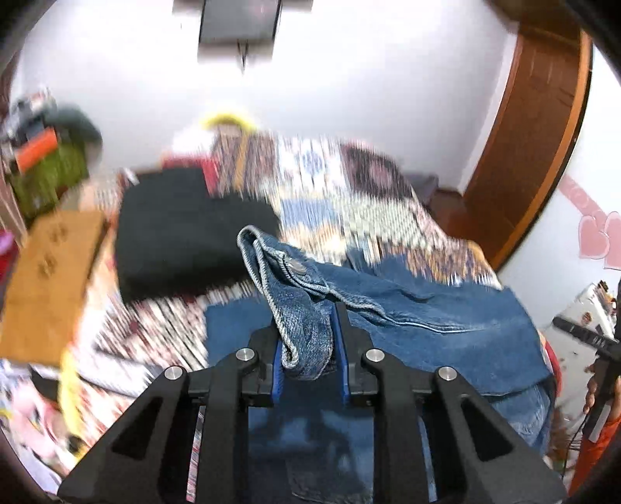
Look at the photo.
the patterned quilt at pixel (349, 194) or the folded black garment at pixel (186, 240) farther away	the patterned quilt
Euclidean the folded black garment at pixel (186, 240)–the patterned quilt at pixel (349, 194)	44 cm
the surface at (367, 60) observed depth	106 cm
